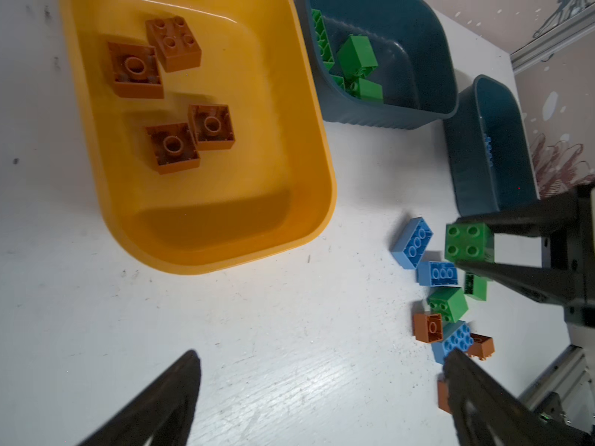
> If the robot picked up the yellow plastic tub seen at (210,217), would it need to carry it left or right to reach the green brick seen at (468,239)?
right
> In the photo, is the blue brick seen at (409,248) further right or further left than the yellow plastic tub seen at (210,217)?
right
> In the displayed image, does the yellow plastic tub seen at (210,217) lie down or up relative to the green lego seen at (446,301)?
up
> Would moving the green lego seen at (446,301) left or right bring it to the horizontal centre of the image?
left
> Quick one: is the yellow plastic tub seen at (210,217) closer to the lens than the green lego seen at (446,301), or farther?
closer
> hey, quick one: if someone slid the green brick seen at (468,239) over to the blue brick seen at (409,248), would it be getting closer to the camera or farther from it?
farther
